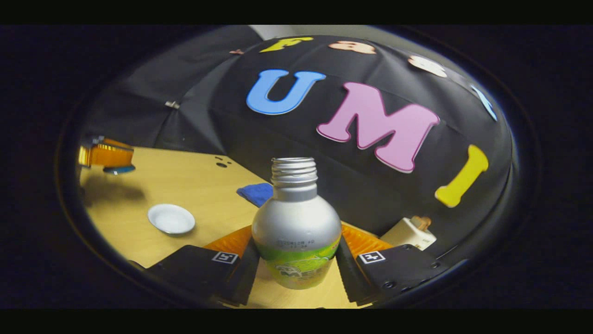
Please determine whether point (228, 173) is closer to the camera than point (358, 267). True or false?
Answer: false
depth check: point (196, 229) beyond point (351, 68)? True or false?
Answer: false
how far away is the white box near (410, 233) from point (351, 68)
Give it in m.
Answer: 0.72 metres
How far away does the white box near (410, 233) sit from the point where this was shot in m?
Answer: 0.35 metres
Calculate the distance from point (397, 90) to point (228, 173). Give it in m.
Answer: 0.76 metres
